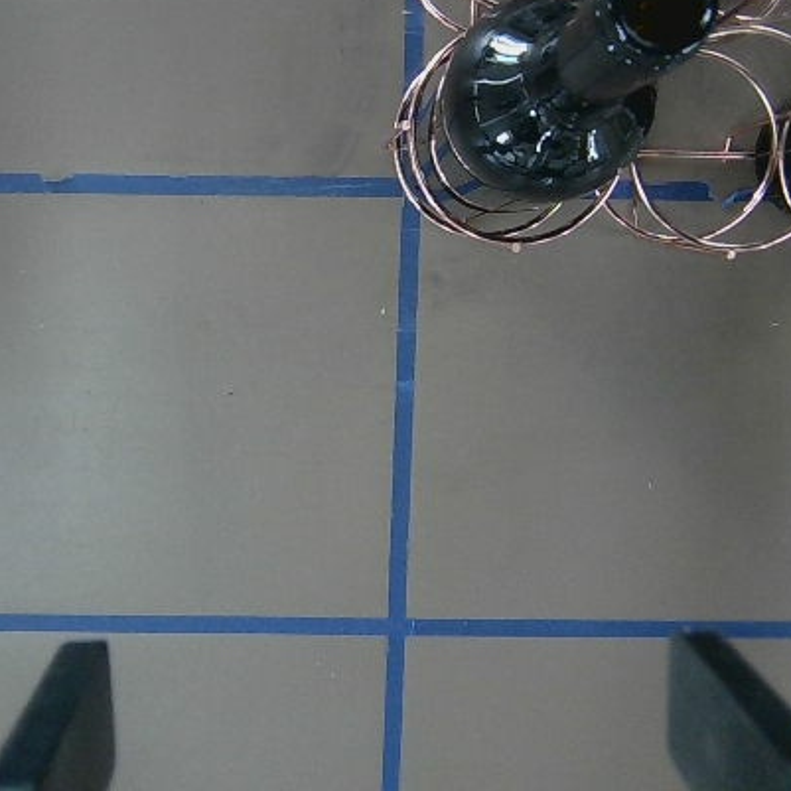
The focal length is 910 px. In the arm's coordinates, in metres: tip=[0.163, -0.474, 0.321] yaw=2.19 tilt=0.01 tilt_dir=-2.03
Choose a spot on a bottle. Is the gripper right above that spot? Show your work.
Bottle: at (545, 105)
Spot straight below the gripper: (344, 378)
Gap right in the picture ≈ 0.058 m
Gap up in the picture ≈ 0.113 m
Picture right, in the arm's axes = (cos(yaw), sin(yaw)) = (cos(2.19), sin(2.19)) = (-0.580, 0.814)
Picture up, in the arm's axes = (-sin(yaw), cos(yaw)) = (-0.814, -0.580)
Move = gap right × picture right + gap up × picture up = 0.058 × (-0.580, 0.814) + 0.113 × (-0.814, -0.580) = (-0.126, -0.018) m
New position = tip + move = (0.163, -0.474) + (-0.126, -0.018) = (0.037, -0.492) m
Length of the move = √((-0.126)² + (-0.018)²) = 0.127 m
Lined up (within 0.02 m)? 0.127 ≥ 0.02, so no
